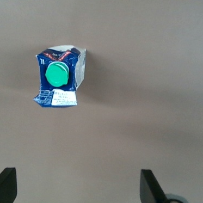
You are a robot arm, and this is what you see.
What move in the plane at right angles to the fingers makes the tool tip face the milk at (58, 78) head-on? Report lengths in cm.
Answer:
Left 3.9 cm, up 7.1 cm.
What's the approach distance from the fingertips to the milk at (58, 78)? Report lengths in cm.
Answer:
14.4 cm.
